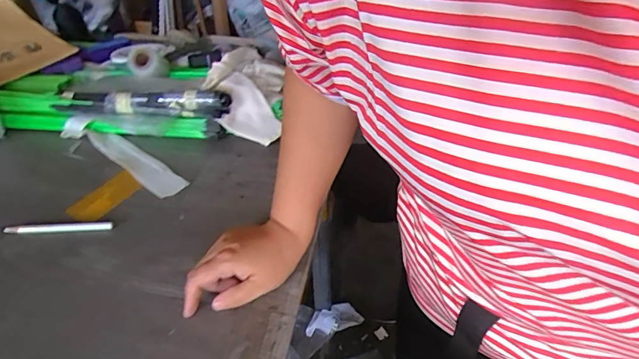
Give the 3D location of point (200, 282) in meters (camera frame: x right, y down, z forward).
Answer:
(-0.112, 0.097, 0.386)

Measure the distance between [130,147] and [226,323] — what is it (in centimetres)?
35.6

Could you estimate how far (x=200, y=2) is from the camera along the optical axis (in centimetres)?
246.3

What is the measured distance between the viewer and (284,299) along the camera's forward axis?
413 mm

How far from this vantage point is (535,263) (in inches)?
8.26

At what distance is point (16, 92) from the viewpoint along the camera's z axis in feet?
2.309

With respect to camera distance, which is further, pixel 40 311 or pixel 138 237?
pixel 138 237

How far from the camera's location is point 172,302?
0.415 m

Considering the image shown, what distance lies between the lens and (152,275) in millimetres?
447

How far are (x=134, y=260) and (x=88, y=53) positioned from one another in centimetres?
55.7

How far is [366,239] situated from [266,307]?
0.997 metres

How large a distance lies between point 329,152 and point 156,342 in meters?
0.248

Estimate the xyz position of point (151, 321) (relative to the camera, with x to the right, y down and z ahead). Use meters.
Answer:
(-0.163, 0.138, 0.397)

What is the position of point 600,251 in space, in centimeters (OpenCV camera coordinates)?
(12.0, 3.1, 17.4)

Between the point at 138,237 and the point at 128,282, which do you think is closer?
the point at 128,282

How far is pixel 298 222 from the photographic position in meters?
0.423

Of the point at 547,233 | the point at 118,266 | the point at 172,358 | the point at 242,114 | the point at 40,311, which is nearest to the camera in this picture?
the point at 547,233

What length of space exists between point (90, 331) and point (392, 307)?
41.79 inches

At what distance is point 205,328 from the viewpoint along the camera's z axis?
393mm

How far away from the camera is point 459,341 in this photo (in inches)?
17.07

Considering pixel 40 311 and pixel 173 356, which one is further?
pixel 40 311

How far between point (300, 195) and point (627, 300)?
0.292 m

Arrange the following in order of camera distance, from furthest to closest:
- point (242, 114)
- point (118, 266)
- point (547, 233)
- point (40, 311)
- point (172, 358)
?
point (242, 114)
point (118, 266)
point (40, 311)
point (172, 358)
point (547, 233)
